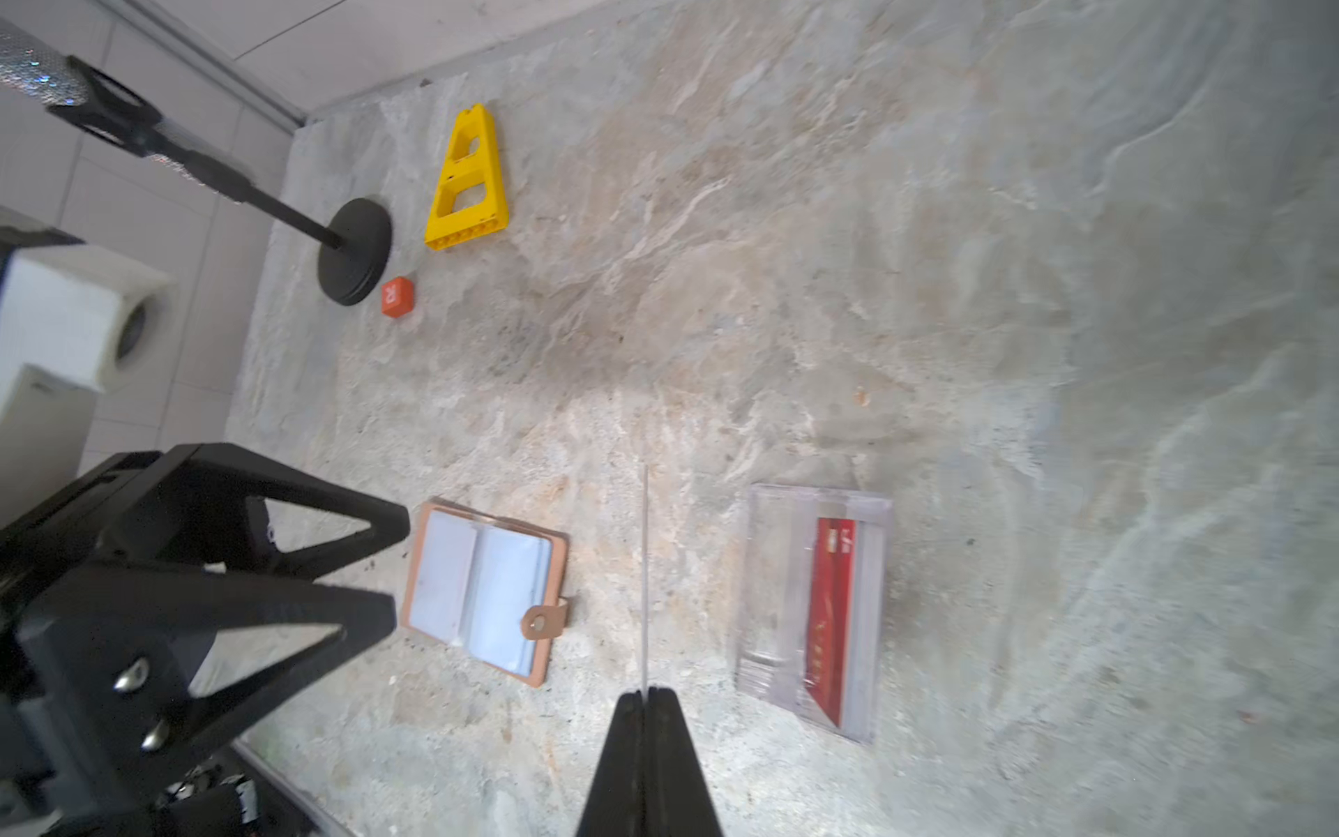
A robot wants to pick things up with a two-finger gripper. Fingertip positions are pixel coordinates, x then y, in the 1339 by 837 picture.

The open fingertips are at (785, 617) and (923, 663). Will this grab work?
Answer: Yes

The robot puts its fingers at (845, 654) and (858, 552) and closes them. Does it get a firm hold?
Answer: No

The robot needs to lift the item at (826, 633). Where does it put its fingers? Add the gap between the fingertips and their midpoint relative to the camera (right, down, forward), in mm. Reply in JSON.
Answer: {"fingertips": [[803, 593], [905, 614]], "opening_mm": 50, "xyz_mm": [109, 75, 248]}

